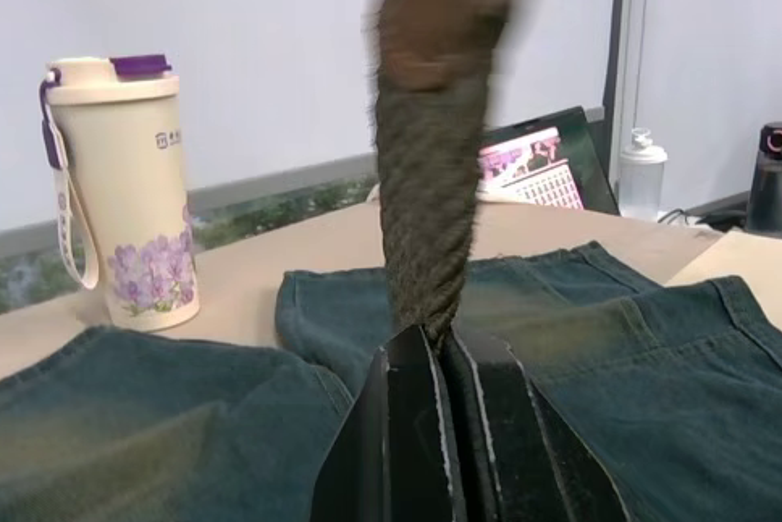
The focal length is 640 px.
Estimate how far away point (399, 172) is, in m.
0.086
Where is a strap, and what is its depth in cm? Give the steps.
Pixel: (68, 202)
Opposite edges: (42, 81), (86, 288)
Span in pixels = sqrt((86 - 42)^2 + (288 - 81)^2) = 212 px
Real span: about 13.6 cm
Distance from the camera = focal length * real span / span in pixels = 640 * 13.6 / 212 = 41.1 cm
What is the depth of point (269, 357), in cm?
35.6
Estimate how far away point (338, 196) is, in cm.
96.9
